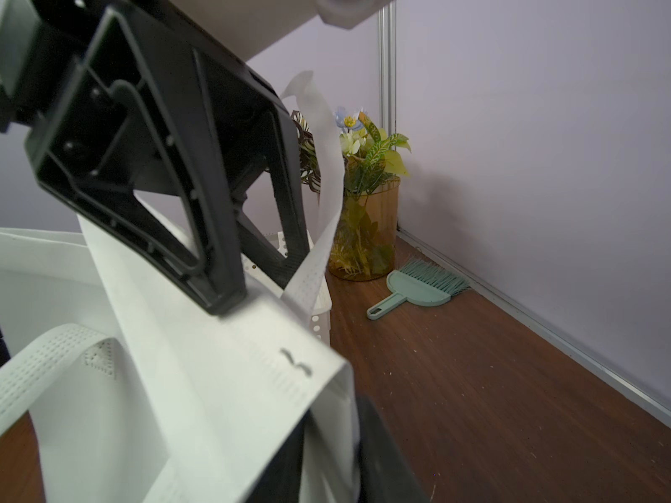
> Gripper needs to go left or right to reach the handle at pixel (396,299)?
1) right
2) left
1) right
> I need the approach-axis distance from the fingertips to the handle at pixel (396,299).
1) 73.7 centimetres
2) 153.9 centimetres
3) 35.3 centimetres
3) 35.3 centimetres
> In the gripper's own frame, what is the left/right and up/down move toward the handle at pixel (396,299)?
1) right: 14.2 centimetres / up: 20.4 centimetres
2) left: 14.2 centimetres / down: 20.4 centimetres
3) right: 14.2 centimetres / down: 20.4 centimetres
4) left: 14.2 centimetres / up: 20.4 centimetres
3) right: 14.2 centimetres / down: 20.4 centimetres
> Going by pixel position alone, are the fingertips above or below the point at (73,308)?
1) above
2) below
2) below
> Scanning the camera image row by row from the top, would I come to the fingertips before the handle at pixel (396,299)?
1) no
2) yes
1) no
